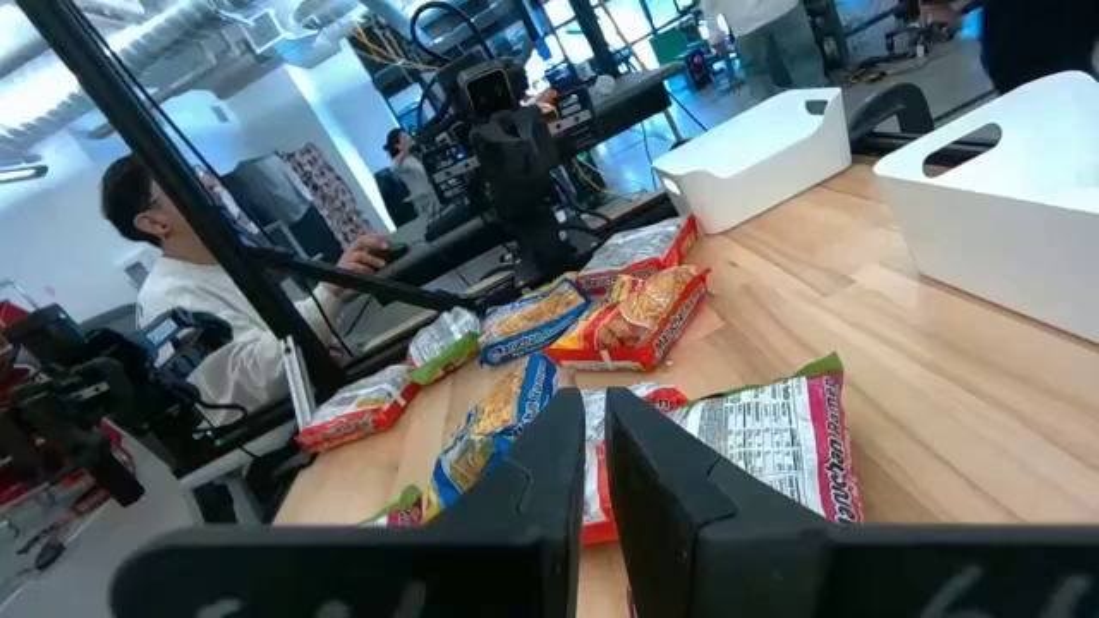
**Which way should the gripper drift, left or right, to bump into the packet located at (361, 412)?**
left

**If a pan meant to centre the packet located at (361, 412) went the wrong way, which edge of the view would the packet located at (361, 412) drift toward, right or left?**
left

